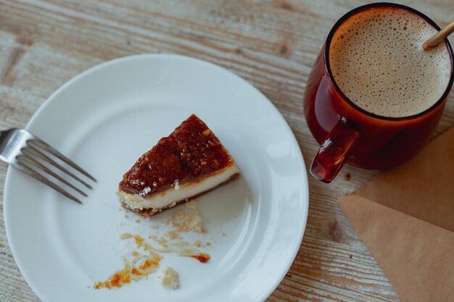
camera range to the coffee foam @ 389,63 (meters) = 0.443
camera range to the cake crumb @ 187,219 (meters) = 0.481
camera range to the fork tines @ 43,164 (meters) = 0.488
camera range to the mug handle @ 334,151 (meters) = 0.430
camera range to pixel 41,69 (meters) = 0.526
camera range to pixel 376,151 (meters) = 0.458
